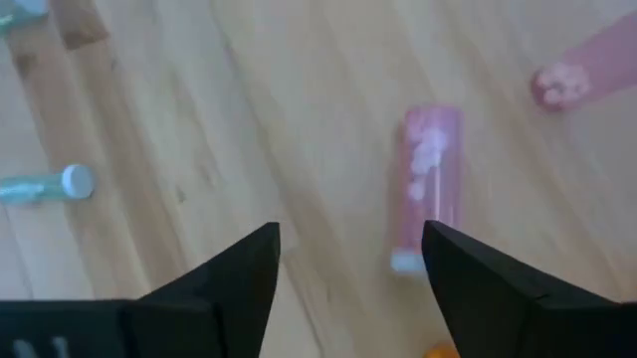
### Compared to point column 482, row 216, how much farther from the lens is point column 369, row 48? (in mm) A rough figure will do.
85

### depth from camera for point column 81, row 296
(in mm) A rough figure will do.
265

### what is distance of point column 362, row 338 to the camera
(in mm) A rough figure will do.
276

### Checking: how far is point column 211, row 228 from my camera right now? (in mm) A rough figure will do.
277

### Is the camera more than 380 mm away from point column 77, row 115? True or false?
False

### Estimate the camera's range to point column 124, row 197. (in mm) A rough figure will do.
274

